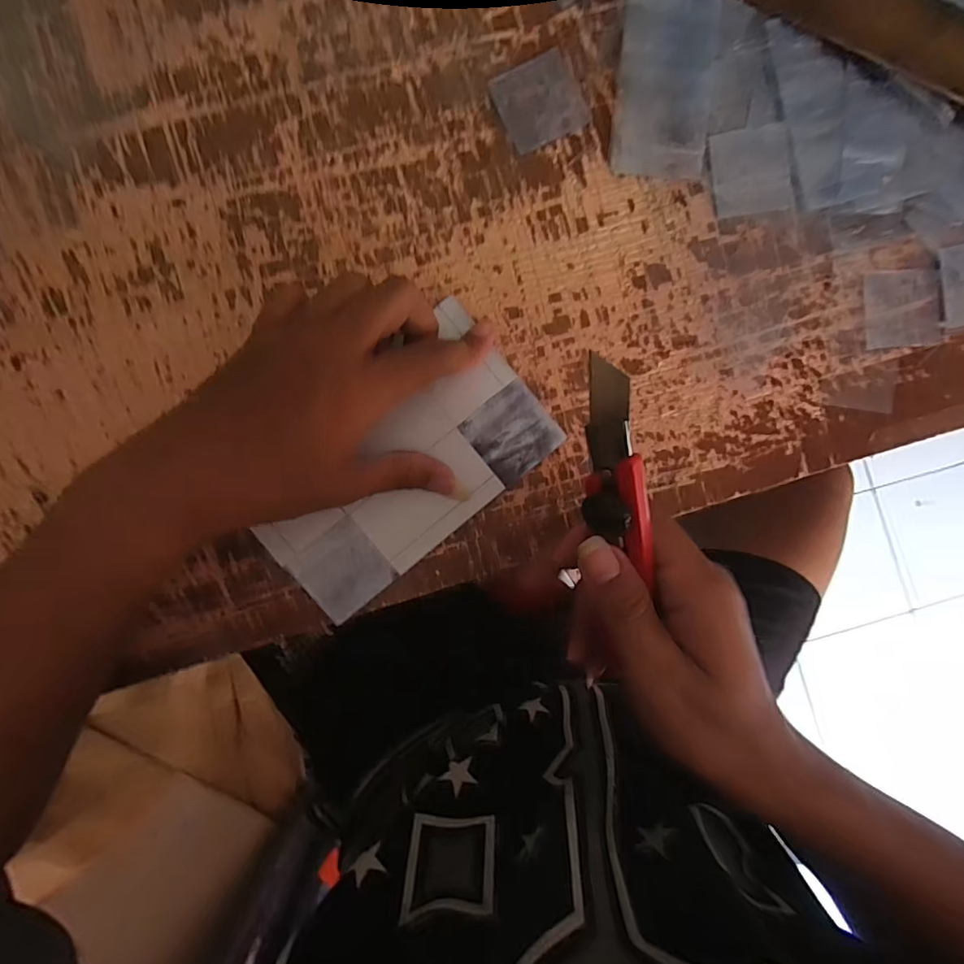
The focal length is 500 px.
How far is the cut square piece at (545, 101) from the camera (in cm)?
28.8
